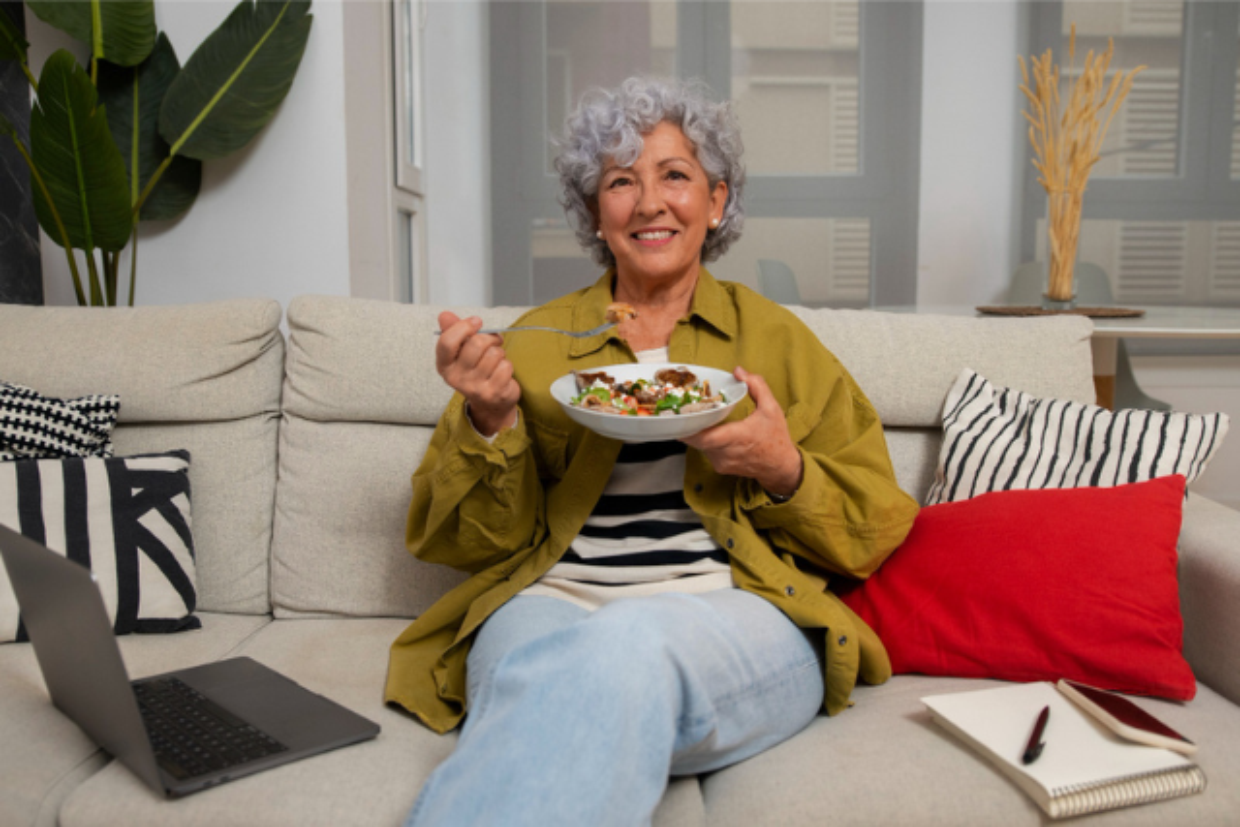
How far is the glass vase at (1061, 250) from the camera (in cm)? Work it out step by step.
Opposite edges: (1065, 191), (1061, 309)
Actual span ≈ 31.0 cm
Apparent span = sqrt((1065 - 1061)^2 + (309 - 191)^2) = 118 px
Focal length ≈ 1000 px
Depth = focal length * actual span / apparent span = 1000 * 31.0 / 118 = 262.7 cm
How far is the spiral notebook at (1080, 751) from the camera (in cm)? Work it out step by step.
Opposite edges: (922, 698), (1203, 788)
Actual span ≈ 32.3 cm
Apparent span = sqrt((1203 - 922)^2 + (788 - 698)^2) = 295 px
Depth = focal length * actual span / apparent span = 1000 * 32.3 / 295 = 109.5 cm
